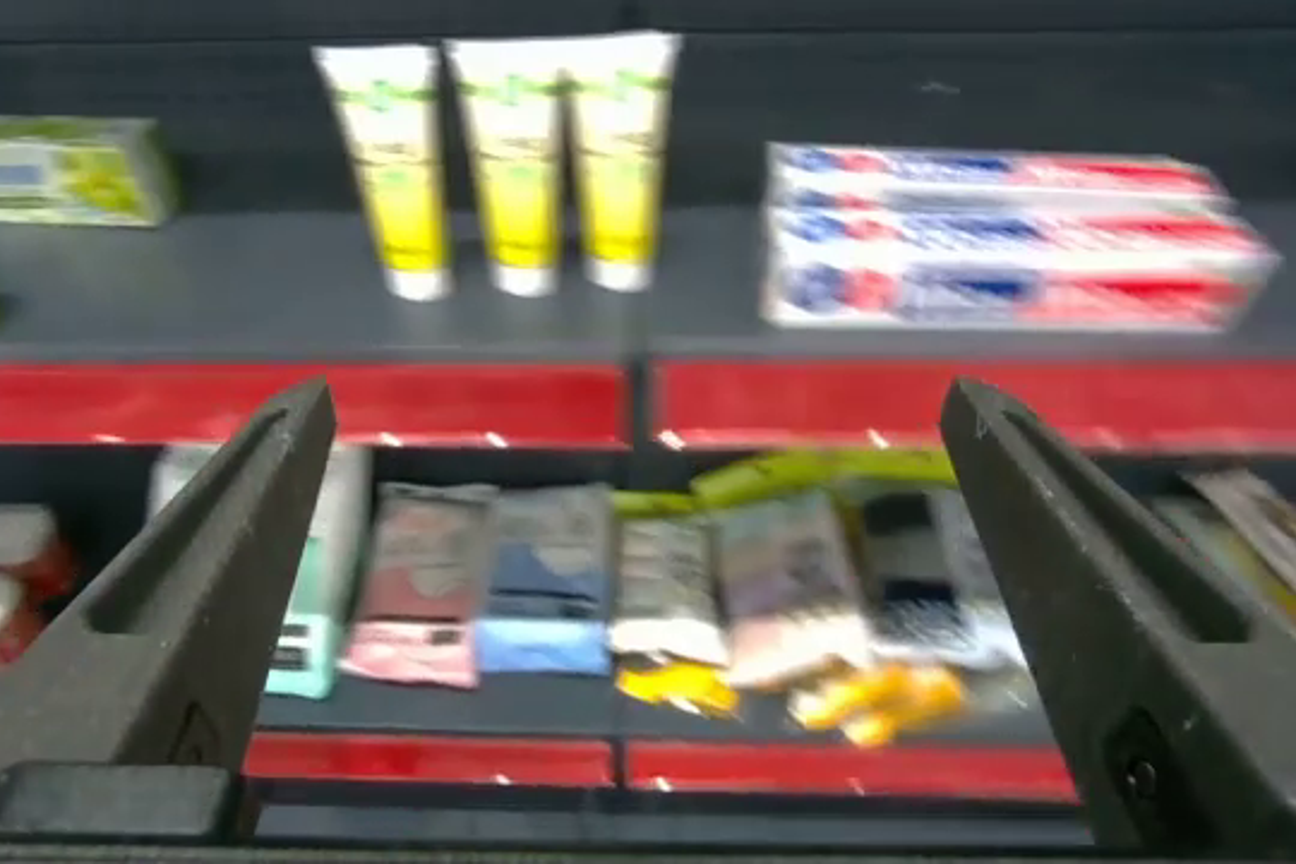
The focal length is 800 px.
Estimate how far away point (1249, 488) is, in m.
0.74
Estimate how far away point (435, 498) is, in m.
0.81
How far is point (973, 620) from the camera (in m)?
0.61
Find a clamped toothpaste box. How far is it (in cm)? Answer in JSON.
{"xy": [872, 267], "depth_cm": 35.8}
